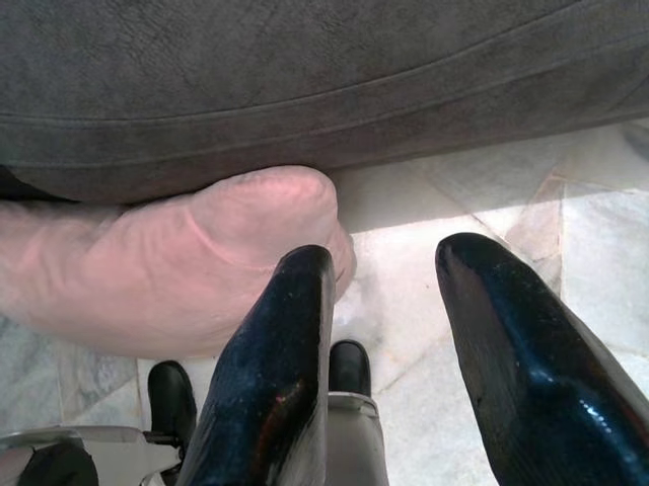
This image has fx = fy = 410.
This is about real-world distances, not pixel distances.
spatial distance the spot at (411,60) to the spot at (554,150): 19.4 inches
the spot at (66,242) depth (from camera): 16.0 inches
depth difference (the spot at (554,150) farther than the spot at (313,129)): 13.2 inches
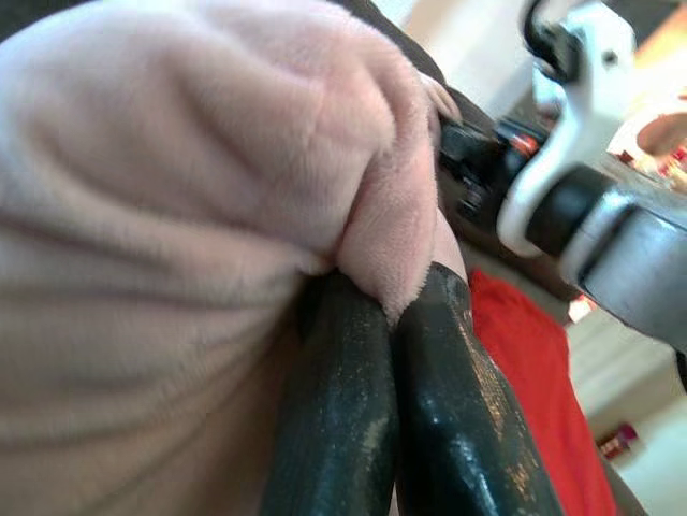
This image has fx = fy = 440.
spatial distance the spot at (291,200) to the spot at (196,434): 1.8 inches
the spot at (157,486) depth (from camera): 2.9 inches
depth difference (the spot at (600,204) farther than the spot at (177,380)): 4.8 inches
